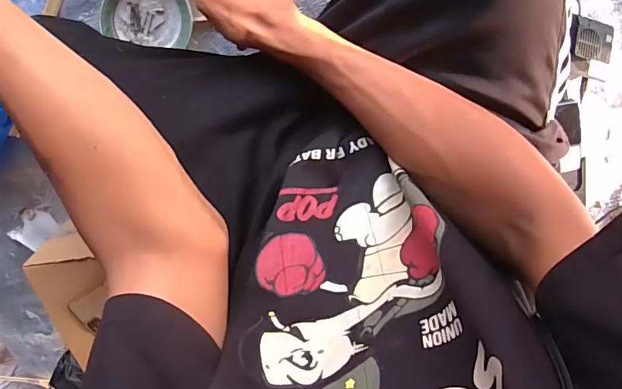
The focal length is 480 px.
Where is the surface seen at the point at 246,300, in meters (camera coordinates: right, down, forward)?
(-0.041, 0.071, 0.309)

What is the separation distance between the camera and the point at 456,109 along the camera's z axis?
312mm

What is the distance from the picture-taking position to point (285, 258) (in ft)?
1.099

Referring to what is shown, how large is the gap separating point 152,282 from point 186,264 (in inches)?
0.90

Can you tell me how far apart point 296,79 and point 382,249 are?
18.6cm

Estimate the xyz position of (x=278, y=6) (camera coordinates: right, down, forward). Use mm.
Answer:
(-22, -156, 373)

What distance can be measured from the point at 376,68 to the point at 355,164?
0.245 feet

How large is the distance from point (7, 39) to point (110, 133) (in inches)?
3.58

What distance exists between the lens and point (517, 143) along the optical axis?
0.291 metres

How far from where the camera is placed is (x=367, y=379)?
0.790 feet

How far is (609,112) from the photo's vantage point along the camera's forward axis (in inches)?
23.59

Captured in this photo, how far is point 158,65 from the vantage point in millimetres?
421

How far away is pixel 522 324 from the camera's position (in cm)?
21.5

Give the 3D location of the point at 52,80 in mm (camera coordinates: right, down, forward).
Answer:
(-149, -68, 243)

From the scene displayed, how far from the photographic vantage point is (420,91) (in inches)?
12.81

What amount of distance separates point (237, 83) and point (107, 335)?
25.8 cm

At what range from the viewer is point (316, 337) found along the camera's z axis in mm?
280
